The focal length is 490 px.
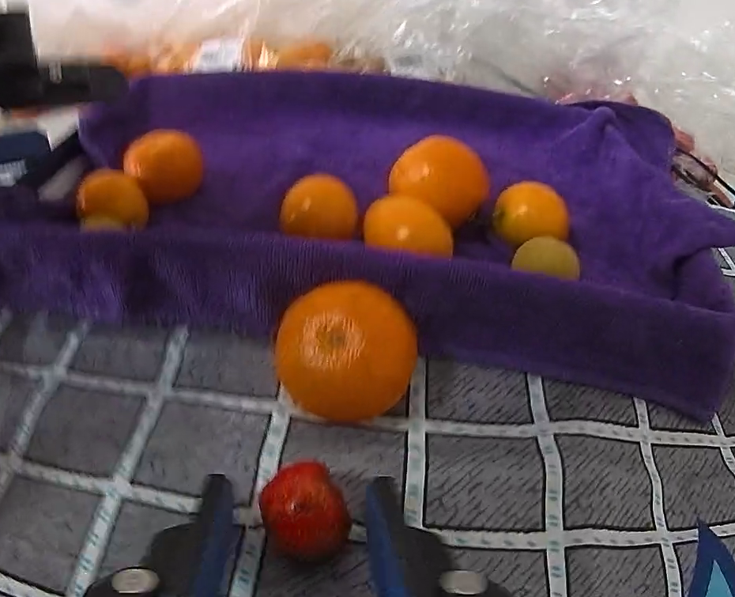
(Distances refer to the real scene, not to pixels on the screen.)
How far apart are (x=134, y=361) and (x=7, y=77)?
0.347 feet

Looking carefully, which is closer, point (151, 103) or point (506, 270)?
point (506, 270)

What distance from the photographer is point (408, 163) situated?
200 millimetres

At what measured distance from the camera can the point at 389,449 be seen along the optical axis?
0.14m

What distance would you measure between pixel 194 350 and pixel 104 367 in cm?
3.3

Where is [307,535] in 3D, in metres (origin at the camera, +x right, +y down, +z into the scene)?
(-0.013, 0.055, 0.104)

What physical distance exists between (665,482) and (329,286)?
5.15 inches

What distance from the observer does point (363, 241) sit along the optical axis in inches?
7.55

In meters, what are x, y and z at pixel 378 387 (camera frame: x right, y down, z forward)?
(0.003, 0.024, 0.132)

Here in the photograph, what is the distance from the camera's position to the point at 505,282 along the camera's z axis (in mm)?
149

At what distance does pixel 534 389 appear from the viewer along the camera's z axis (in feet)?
0.53

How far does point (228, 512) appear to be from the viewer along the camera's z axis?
9.6 cm

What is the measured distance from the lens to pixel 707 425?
15.3cm

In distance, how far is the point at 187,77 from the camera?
30.0 cm

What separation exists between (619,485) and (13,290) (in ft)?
0.78

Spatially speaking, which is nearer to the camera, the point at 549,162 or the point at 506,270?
the point at 506,270

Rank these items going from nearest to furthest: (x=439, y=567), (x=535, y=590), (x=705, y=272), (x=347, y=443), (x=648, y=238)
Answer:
(x=439, y=567)
(x=535, y=590)
(x=347, y=443)
(x=705, y=272)
(x=648, y=238)

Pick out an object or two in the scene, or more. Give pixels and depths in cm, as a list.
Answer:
- small red fruit (304, 518): 10.4 cm
- checked cloth (528, 461): 13.9 cm
